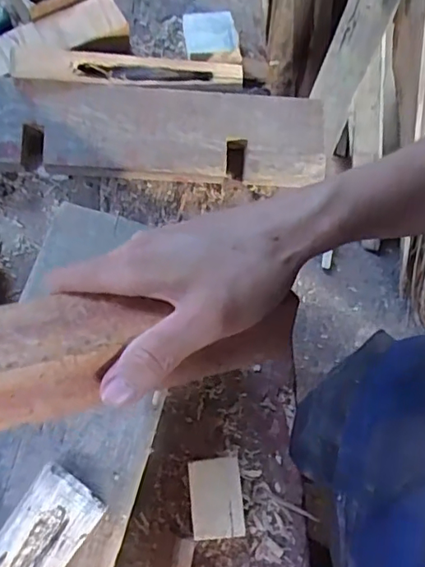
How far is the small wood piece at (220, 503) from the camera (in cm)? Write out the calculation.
Endpoints: (212, 458), (220, 539)
Physical span ≈ 8.4 cm
Span in the image = √((220 - 212)² + (539 - 458)²) = 81 px
Focal length ≈ 550 px
Distance from the camera = focal length × physical span / span in the image = 550 × 8.4 / 81 = 57.0 cm
